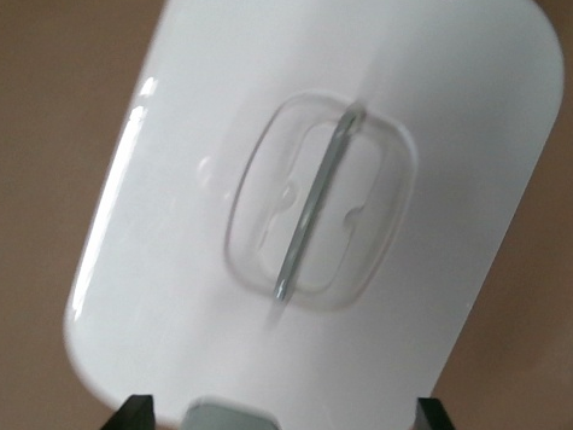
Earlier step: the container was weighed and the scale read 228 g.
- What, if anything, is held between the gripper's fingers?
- Nothing that can be seen
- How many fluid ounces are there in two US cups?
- There are 16 US fluid ounces in two US cups.
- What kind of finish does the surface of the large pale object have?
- It has a smooth, glossy finish with bright reflections along one edge.
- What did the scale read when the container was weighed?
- 228 g
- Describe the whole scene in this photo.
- A glossy white rectangular object with rounded corners, which looks like a lid, sits on a plain brown surface. A grey bar crosses a recessed area in its middle. Parts of a dark gripper show at the bottom edge of the view.
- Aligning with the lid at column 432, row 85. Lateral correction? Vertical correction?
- 7.9 cm right and 13.9 cm up
